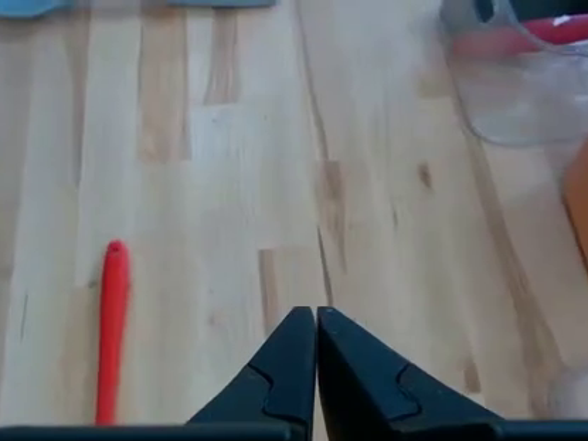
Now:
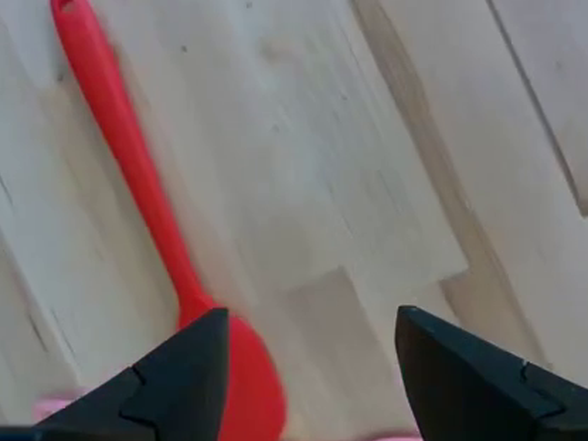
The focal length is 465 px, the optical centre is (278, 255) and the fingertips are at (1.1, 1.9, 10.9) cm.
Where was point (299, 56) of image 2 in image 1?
[227, 328]
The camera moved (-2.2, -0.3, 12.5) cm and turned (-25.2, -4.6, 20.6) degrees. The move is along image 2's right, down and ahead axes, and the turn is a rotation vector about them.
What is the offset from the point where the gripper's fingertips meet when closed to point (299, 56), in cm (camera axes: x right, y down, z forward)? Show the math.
Match in image 1: (227, 328)
Lens distortion: small
Corrected for the turn = (227, 328) rotated by (25.2, 4.6, -20.6) degrees = (256, 131)
Parallax in y = 131 - 56 = 75 px
Pixels from centre = 131 - 255 = -124 px
Depth = (focal length × move down - pixels from centre × move ahead) / parallax = (465 × (-0.3) - (-124) × 12.5) / 75 = (-139.5 - (-1550)) / 75 = 1410.5 / 75 = 18.8 cm
Right of the camera = (x - centre x) × depth / focal length = (299 - 278) × 18.8 / 465 = 0.8 cm
Down from the camera = (y - centre y) × depth / focal length = (56 - 255) × 18.8 / 465 = -8.0 cm
Offset = (right, down, depth) - fingertips = (0.8, -8.0, 18.8) - (1.1, 1.9, 10.9) = (-0.3, -9.9, 7.9) cm
Is that point where the fingertips would close? no
